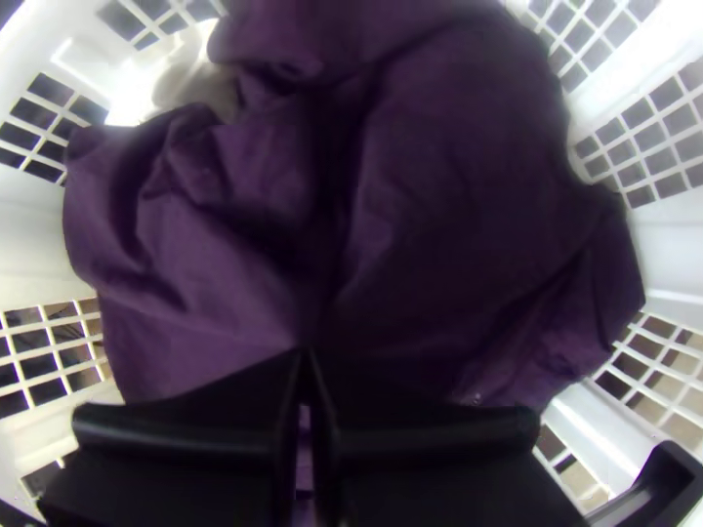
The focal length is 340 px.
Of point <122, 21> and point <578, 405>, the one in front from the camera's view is point <122, 21>.
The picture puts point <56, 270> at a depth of 197 mm.
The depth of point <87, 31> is 115 mm.
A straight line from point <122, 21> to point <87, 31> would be 23 mm long.
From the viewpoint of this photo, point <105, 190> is 153 mm away.
